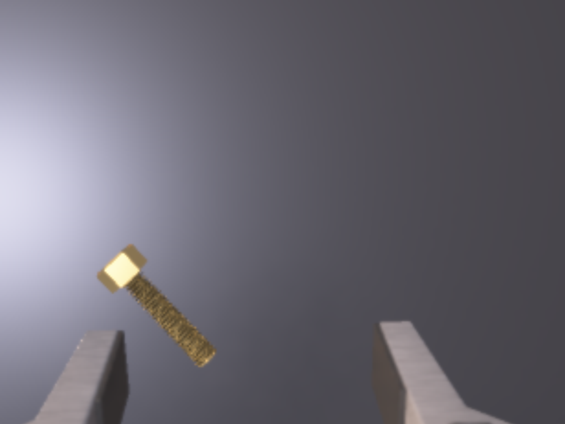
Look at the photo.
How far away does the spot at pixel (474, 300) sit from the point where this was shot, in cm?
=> 17.6 centimeters
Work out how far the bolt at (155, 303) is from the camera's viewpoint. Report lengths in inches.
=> 6.0 inches
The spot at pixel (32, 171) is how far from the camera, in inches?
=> 6.1 inches
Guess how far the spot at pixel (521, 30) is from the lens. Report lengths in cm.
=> 18.1 centimeters
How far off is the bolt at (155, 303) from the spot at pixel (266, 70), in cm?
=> 6.2 centimeters
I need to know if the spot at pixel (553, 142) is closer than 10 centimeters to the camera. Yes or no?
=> no
